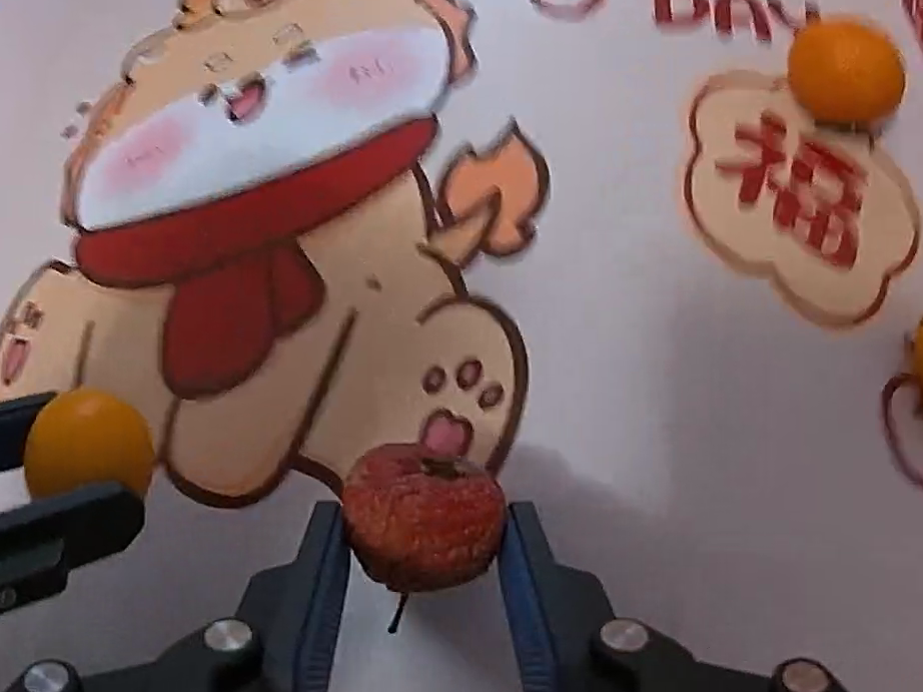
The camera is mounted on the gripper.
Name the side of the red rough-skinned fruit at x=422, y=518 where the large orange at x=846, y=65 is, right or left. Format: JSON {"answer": "right"}
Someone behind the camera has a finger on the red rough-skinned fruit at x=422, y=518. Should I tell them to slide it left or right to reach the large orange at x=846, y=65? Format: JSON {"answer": "right"}
